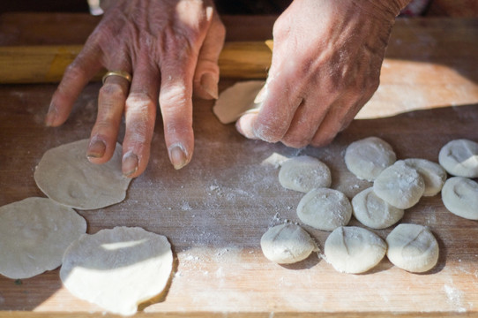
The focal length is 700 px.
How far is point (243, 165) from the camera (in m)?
0.57
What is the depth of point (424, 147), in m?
0.59
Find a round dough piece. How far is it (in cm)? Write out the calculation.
Pixel: (81, 177)
Edges: (35, 169), (127, 186)
Apparent size = √((127 - 35)² + (186 - 169)²) = 94 px
Real size ≈ 7.2 cm
Distance = focal length × real size / apparent size = 700 × 7.2 / 94 = 53.6 cm
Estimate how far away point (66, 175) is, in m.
0.55
